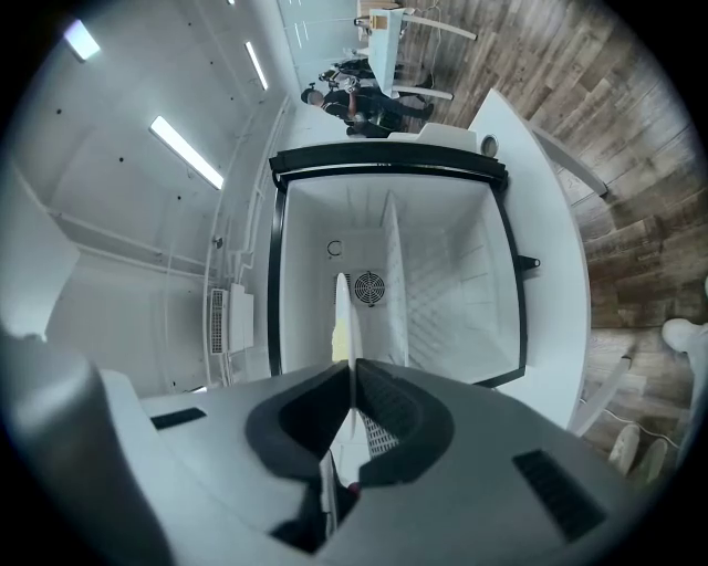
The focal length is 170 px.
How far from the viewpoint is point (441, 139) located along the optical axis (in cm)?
22.5

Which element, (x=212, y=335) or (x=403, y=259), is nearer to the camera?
(x=403, y=259)

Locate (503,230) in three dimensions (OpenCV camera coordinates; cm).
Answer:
(27.5, -9.2, 23.9)

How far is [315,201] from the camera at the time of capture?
0.324m

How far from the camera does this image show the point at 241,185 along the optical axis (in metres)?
2.473

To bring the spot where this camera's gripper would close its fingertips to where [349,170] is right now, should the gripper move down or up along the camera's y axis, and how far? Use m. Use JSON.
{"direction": "up", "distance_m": 0.248}

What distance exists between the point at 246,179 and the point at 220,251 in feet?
4.828

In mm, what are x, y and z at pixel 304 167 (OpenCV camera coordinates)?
(-86, -197, 251)

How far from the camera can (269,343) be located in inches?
9.01

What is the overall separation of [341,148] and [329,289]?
324 millimetres

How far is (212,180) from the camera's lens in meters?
1.459

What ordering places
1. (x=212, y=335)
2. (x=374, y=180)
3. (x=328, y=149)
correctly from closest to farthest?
(x=328, y=149)
(x=374, y=180)
(x=212, y=335)

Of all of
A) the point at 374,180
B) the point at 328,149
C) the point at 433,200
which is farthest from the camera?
the point at 433,200

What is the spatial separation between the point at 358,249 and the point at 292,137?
4.109 m

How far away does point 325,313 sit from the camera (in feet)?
1.420

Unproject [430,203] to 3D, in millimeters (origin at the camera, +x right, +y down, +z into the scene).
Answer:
(169, -169, 329)

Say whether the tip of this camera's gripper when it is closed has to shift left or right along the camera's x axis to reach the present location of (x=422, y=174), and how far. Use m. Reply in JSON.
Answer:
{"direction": "right", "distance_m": 0.129}

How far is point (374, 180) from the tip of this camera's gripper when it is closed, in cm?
28.8

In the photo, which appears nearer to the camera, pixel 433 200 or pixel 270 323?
pixel 270 323

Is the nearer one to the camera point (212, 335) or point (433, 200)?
point (433, 200)

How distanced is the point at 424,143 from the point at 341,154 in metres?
0.148

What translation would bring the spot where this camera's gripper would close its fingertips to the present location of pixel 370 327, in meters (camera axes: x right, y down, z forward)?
(0.048, 0.070, 0.317)

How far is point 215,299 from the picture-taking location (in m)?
1.721

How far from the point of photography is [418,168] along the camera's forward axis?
0.848ft

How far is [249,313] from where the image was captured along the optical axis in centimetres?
227.2

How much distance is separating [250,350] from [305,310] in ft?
9.081

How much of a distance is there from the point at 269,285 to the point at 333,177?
0.215 m
